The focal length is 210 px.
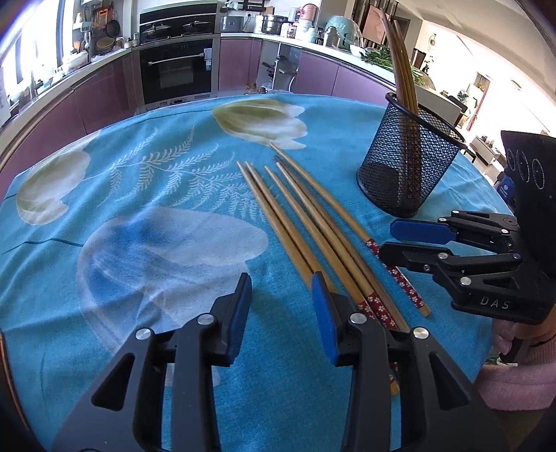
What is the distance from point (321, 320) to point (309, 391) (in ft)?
0.156

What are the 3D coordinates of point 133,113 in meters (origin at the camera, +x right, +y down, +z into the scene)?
(-1.504, -1.140, 1.587)

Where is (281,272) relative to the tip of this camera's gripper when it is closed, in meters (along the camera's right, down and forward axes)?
(0.001, -0.004, 0.006)

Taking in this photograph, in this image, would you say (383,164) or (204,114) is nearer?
(383,164)

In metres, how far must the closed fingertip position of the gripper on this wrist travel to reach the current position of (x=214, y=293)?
0.041

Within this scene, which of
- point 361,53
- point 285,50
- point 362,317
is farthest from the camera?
point 285,50

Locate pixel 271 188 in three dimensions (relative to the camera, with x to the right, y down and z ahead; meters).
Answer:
(-0.007, -0.031, 0.184)

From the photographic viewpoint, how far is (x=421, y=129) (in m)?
0.126

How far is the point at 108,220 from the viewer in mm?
134

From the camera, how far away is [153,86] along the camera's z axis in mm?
1553

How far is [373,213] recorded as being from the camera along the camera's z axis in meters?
0.185

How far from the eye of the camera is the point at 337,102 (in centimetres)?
32.7

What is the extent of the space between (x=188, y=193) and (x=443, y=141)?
211 millimetres

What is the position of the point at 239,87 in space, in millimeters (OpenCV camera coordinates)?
(-462, -1538, 2020)

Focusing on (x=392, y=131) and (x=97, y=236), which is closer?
(x=97, y=236)

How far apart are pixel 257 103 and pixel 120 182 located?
207 millimetres

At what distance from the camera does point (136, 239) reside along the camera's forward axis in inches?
5.14

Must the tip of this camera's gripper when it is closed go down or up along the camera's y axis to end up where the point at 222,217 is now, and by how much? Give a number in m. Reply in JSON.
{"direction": "up", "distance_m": 0.040}

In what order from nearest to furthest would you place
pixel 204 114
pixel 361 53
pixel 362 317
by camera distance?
1. pixel 362 317
2. pixel 204 114
3. pixel 361 53

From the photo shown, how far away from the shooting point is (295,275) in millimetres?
137

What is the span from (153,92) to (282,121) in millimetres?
2245

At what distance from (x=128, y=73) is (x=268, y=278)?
2324mm

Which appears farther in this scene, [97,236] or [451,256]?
[97,236]

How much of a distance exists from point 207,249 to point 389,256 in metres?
0.127

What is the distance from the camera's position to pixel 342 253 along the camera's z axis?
14.8cm

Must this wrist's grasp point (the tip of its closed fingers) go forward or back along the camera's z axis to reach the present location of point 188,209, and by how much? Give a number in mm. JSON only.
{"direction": "forward", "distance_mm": 25}

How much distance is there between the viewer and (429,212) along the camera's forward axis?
203 mm
